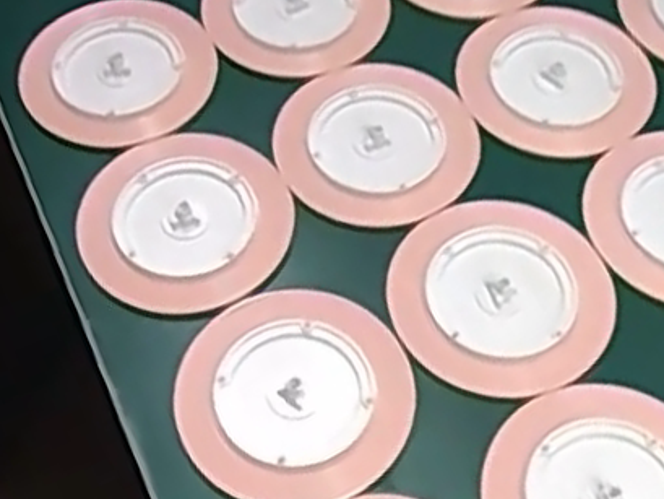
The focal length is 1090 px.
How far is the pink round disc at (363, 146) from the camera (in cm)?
55.1
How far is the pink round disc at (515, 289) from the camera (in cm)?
50.0
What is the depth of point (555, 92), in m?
0.574
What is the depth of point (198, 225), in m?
0.519
